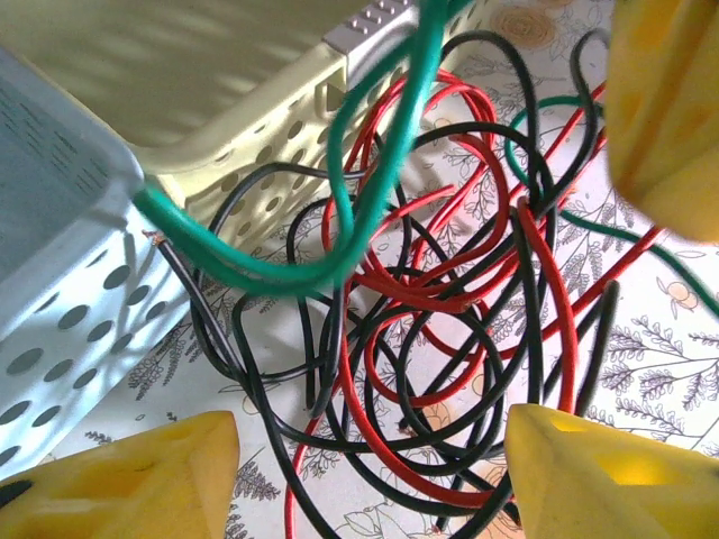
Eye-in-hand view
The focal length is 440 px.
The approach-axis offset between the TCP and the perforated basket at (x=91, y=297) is 31mm.
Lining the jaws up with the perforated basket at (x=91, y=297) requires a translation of 74mm to the left and 15mm up.
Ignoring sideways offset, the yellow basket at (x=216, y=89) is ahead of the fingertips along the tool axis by 170mm.
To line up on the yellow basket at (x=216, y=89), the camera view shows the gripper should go up.
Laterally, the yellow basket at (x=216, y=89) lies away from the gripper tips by 78mm to the left.
